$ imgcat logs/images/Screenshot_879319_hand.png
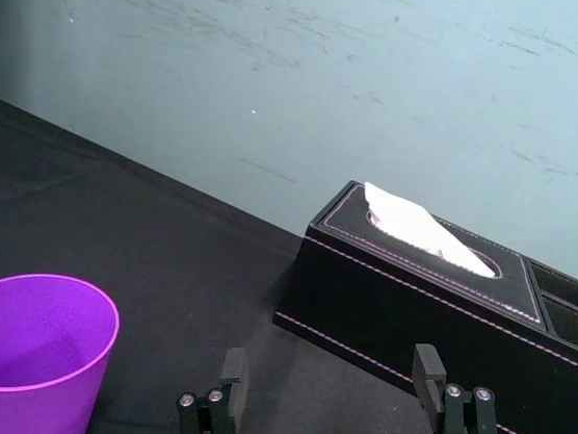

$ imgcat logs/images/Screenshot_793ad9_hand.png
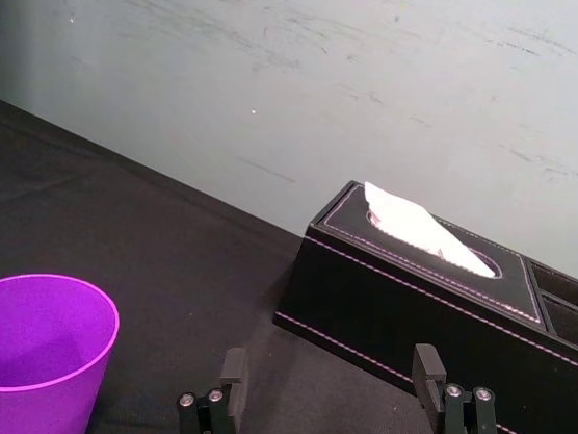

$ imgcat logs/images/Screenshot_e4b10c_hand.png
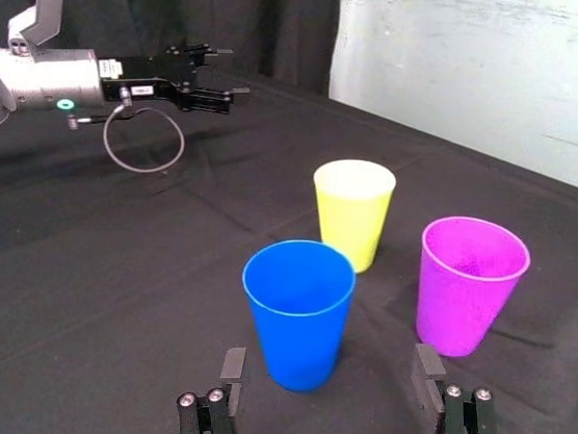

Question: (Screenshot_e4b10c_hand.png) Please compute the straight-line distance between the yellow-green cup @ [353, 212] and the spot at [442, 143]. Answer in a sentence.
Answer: The yellow-green cup @ [353, 212] and the spot at [442, 143] sit about 336 millimeters from each other.

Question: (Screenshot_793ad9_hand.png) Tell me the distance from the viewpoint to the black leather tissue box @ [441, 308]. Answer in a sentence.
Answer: The depth of the black leather tissue box @ [441, 308] is 270 millimeters.

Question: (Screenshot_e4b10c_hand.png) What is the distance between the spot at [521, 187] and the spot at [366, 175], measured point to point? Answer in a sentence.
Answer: The spot at [366, 175] lies at a distance from the spot at [521, 187] of about 244 millimeters.

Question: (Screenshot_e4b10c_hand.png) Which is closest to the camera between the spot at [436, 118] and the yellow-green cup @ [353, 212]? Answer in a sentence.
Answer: In the depth comparison of the spot at [436, 118] and the yellow-green cup @ [353, 212], the closer one is the yellow-green cup @ [353, 212].

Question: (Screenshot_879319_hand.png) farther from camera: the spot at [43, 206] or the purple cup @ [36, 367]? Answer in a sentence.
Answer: Given the spot at [43, 206] and the purple cup @ [36, 367], the farther one from the lens is the spot at [43, 206].

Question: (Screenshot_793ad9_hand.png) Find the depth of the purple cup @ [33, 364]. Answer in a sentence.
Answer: The camera sees the purple cup @ [33, 364] at a depth of 207 millimeters.

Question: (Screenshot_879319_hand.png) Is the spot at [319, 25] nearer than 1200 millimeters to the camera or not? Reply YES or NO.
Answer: YES

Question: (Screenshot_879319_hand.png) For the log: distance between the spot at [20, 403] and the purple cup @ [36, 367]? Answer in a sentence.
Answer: The distance from the spot at [20, 403] to the purple cup @ [36, 367] is 72 millimeters.

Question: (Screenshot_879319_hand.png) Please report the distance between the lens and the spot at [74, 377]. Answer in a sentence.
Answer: From the lens, the spot at [74, 377] is about 152 millimeters away.

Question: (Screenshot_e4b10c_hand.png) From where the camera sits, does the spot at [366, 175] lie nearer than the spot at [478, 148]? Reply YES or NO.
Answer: YES

